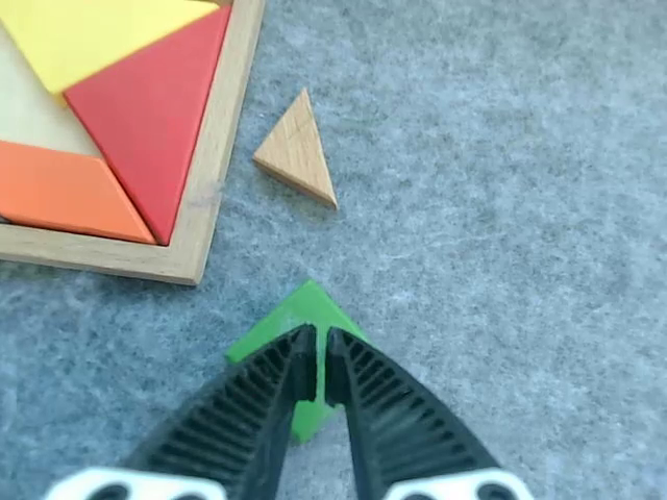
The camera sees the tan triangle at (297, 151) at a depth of 16.1 centimeters.
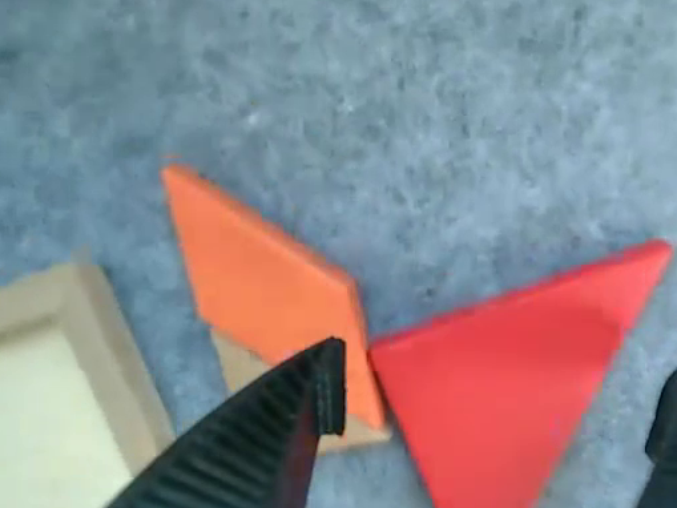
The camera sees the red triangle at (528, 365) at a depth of 13.2 centimeters.
